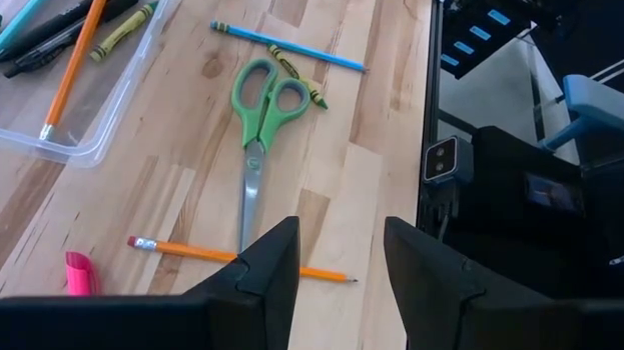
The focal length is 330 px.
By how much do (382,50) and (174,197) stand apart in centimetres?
31.5

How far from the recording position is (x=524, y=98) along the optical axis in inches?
85.23

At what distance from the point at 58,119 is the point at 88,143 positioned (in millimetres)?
27

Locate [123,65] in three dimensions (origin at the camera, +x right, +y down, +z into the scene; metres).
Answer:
(-0.166, -0.097, 0.287)

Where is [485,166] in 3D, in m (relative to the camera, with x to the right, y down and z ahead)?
(0.362, -0.018, 0.669)

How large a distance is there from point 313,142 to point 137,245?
181 millimetres

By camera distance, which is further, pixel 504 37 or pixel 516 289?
pixel 504 37

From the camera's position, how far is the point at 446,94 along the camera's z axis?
1856 mm

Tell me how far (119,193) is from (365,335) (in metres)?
0.23

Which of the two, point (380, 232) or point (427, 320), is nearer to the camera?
point (427, 320)

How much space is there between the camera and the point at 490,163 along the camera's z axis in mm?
678

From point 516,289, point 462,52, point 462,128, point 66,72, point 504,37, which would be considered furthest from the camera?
point 462,128

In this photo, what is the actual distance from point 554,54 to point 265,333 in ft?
9.99

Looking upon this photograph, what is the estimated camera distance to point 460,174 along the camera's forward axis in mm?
324

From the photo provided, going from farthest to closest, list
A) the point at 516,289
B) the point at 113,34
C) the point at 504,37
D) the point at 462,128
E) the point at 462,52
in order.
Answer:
the point at 462,128, the point at 462,52, the point at 504,37, the point at 113,34, the point at 516,289

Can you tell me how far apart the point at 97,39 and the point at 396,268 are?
1.056ft

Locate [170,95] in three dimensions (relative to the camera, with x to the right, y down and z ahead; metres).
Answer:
(-0.127, -0.072, 0.294)

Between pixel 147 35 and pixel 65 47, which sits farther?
pixel 147 35

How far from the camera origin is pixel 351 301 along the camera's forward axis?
0.29 m

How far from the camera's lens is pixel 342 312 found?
0.28 meters

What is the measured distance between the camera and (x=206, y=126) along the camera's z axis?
296mm

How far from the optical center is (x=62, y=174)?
0.24m

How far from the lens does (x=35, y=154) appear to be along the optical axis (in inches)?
9.41
